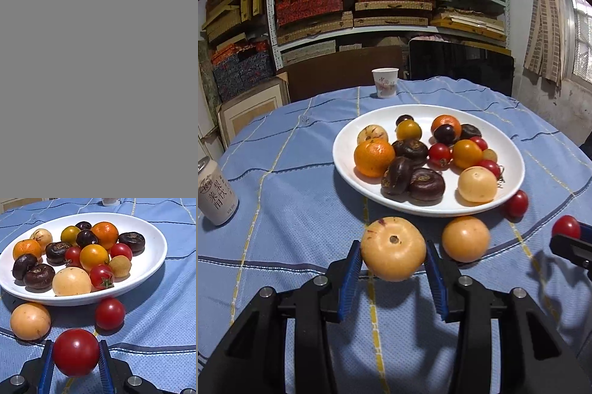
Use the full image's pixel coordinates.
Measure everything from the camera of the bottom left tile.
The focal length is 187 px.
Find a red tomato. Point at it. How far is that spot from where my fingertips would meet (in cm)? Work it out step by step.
Where the fingertips would meet: pixel (78, 350), depth ≈ 12.9 cm
Red tomato: pixel (75, 352), depth ≈ 10.8 cm
Forward = object depth - fingertip depth = 10.8 - 12.9 = -2.1 cm
Right of the fingertips ≈ -0.2 cm
Down from the fingertips ≈ -0.5 cm
Total distance = sqrt(forward^2 + right^2 + down^2) = sqrt((-2.1)^2 + (-0.2)^2 + (-0.5)^2) = 2.2 cm
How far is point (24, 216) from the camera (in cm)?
58.5
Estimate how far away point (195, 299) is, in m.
0.189
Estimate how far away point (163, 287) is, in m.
0.211
